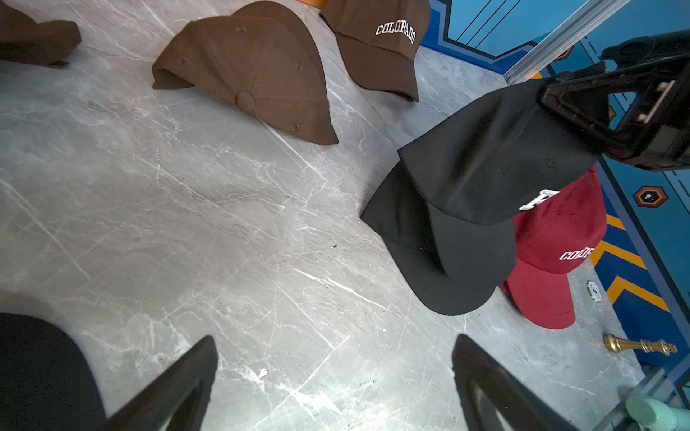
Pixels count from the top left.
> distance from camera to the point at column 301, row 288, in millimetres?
approx. 256 mm
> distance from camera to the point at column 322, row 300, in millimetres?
approx. 261 mm
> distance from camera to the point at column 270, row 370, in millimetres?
approx. 220 mm
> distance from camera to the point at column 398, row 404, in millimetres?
approx. 257 mm
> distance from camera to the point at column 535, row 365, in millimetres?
approx. 359 mm
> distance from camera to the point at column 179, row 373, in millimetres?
approx. 74 mm
